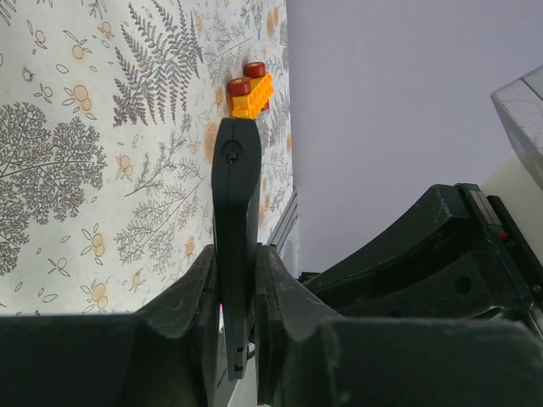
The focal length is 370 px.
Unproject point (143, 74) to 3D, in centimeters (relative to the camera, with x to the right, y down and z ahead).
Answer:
(-9.9, -10.0, 27.7)

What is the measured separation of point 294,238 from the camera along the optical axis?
0.865 m

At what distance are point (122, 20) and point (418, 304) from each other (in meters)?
0.255

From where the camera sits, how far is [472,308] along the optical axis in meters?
0.135

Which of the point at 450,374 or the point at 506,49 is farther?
the point at 506,49

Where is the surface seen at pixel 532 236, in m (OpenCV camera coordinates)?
(0.100, 0.013, 0.146)

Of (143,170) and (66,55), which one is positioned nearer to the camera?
(66,55)

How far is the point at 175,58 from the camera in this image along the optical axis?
0.318m

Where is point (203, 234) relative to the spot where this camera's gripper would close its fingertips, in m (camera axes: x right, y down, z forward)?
(-0.063, 0.014, 0.250)

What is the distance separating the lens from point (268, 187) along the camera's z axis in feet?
2.083

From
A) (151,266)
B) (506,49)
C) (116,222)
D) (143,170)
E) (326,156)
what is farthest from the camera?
(326,156)

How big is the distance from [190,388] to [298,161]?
0.772 m

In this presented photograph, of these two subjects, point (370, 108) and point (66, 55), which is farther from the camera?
point (370, 108)

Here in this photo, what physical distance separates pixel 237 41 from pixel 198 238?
25.0 cm

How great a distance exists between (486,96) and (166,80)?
0.603 metres

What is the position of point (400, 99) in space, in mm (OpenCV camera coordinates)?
(243, -198, 711)

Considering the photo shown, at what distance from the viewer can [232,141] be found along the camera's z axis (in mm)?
101

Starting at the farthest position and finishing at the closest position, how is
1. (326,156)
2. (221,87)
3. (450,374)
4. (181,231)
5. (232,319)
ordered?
(326,156), (221,87), (181,231), (232,319), (450,374)

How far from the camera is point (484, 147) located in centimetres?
71.2

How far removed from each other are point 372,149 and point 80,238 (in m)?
0.649

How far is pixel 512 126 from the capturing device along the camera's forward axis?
128 mm

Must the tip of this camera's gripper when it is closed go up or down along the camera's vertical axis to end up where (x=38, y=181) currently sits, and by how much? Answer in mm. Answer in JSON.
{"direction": "up", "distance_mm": 32}

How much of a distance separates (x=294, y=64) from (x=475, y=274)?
2.175 feet

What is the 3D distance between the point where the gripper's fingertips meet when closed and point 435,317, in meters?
0.080

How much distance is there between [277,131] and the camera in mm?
657

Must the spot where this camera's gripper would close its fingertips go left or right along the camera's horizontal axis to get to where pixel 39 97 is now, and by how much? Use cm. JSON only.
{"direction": "left", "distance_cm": 11.4}

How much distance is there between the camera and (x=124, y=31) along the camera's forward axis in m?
0.252
